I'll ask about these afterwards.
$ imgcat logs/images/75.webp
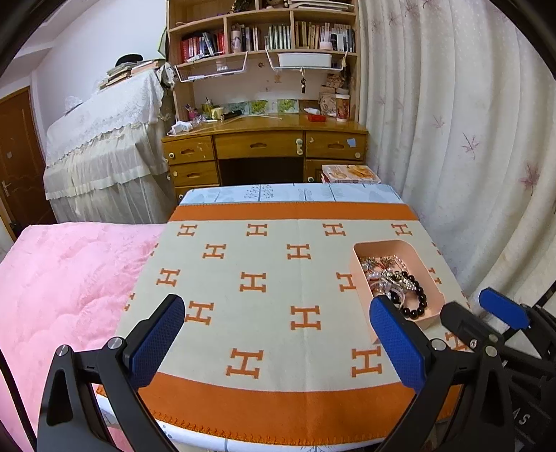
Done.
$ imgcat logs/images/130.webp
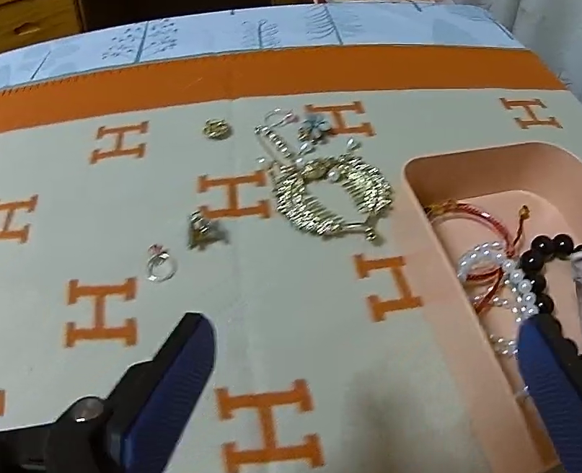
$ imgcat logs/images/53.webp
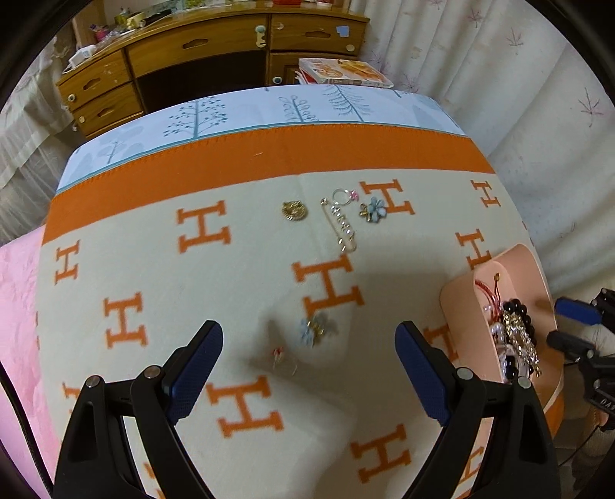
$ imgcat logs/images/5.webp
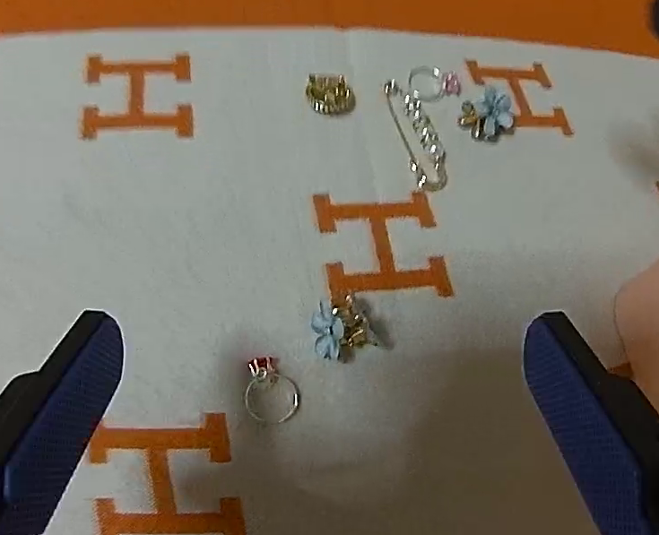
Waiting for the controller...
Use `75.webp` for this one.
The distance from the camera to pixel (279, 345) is 28.2 cm.
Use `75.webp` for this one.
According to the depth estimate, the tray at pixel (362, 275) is 32.6 cm from the camera.
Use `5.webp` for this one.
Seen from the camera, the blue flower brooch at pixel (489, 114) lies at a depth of 23.1 cm.
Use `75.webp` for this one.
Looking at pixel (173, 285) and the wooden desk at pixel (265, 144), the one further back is the wooden desk at pixel (265, 144).
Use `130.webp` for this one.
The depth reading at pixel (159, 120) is 33.8 cm.
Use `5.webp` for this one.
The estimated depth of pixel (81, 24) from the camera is 21.4 cm.
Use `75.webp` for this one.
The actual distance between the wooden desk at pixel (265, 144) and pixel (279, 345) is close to 104.5 cm.
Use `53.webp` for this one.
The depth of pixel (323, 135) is 23.9 cm.
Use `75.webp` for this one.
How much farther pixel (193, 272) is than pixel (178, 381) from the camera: 17.0 cm.
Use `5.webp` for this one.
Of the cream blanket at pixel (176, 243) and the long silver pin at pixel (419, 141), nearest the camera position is the cream blanket.
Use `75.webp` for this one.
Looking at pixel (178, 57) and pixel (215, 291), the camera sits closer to pixel (215, 291).
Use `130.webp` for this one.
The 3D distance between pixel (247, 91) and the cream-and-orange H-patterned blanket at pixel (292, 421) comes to 26.5 cm.
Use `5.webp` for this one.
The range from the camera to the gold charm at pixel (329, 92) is 21.9 cm.
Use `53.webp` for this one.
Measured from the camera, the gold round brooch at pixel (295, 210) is 19.5 cm away.
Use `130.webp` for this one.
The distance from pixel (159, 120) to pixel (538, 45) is 55.5 cm.
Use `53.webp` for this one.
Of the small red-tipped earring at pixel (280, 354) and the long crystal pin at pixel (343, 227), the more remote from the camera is the long crystal pin.
